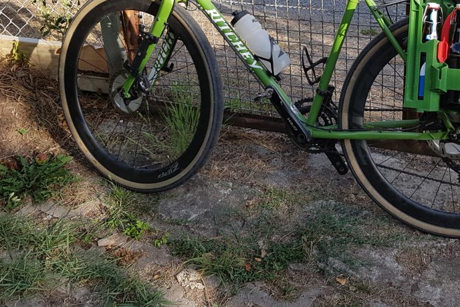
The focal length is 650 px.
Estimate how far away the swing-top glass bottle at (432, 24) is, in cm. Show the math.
Opposite edges: (432, 2), (429, 40)
Real span ≈ 15.0 cm
Span in pixels = √((432 − 429)² + (40 − 2)²) = 38 px
Depth = focal length × real span / span in pixels = 650 × 15.0 / 38 = 256.6 cm
